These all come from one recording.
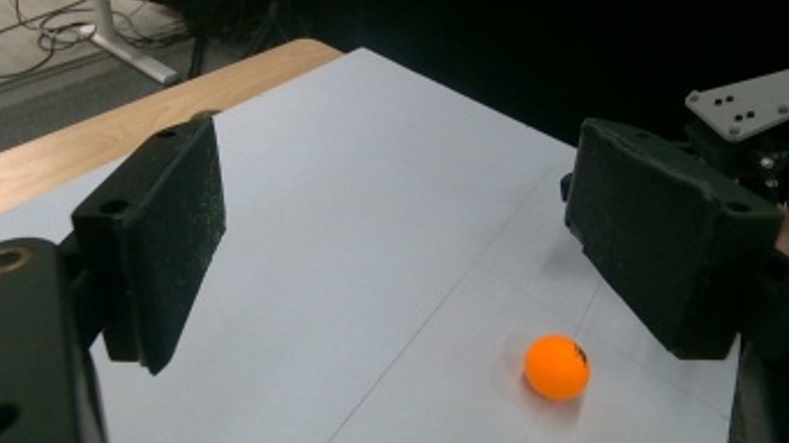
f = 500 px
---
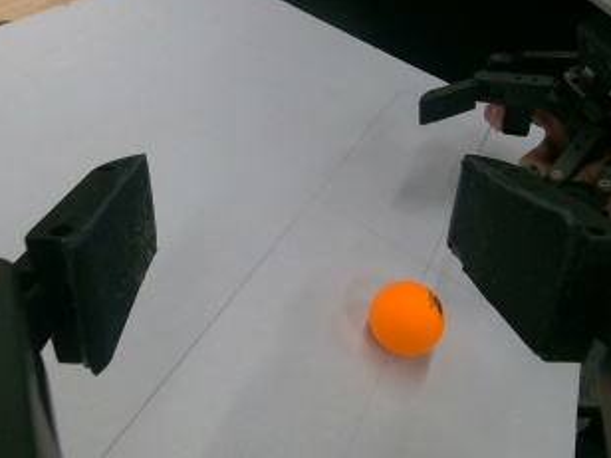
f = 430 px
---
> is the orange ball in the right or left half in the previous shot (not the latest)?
Right.
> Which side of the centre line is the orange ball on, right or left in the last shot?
Right.
